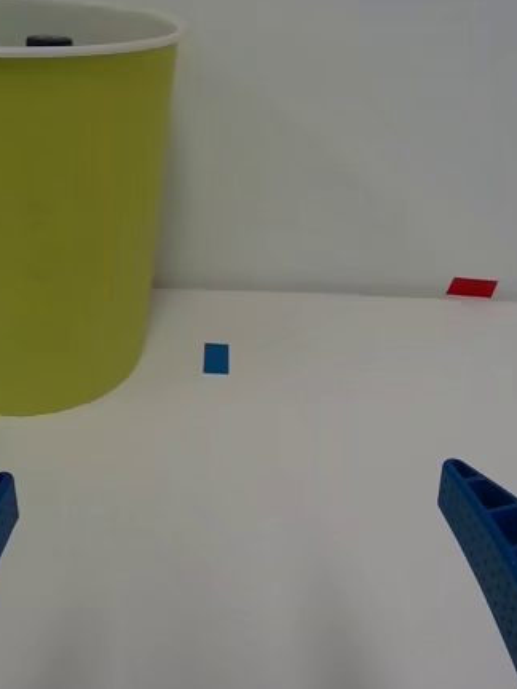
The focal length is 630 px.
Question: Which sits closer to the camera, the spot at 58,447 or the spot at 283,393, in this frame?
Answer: The spot at 58,447

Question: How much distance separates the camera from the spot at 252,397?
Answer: 44.5 centimetres

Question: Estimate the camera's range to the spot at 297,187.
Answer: 51.9 centimetres

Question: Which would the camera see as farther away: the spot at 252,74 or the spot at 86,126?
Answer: The spot at 252,74

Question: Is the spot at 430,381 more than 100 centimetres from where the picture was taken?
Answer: No

